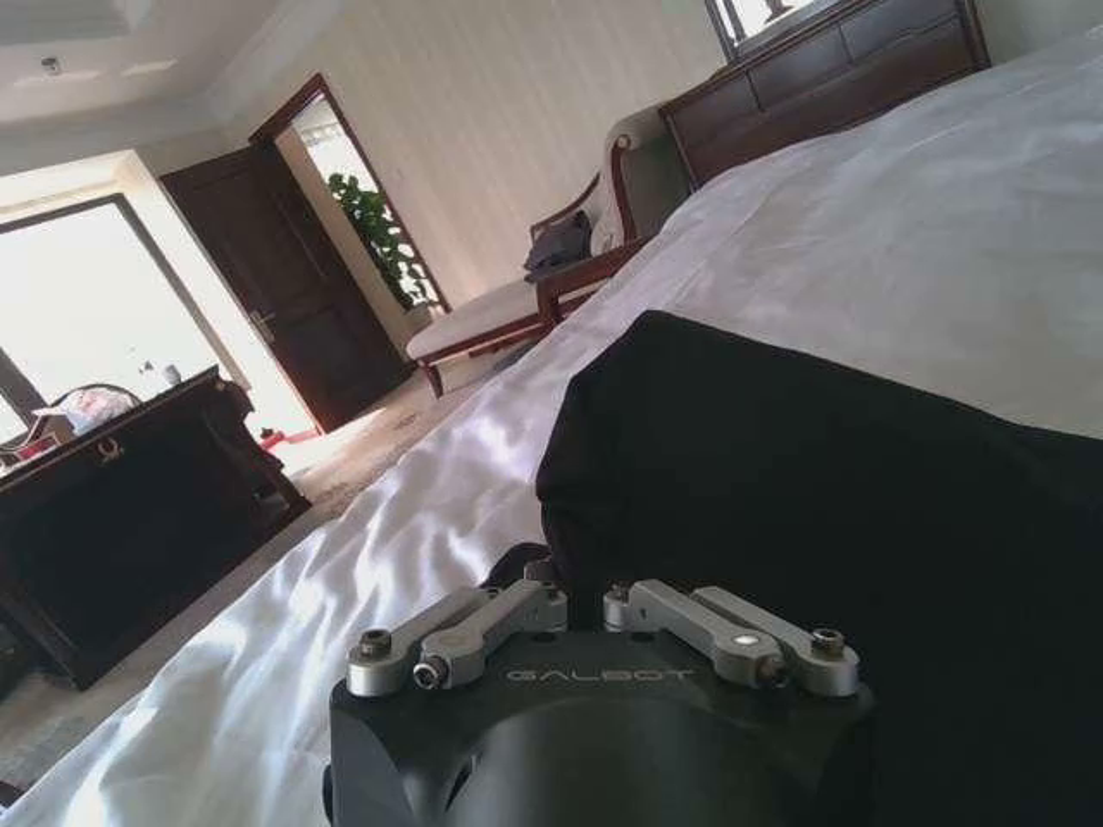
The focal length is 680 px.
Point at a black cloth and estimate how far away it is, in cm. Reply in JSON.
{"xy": [560, 245], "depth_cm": 336.9}
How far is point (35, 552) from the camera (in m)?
2.408
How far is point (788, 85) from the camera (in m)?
2.643
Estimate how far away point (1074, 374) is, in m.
0.324
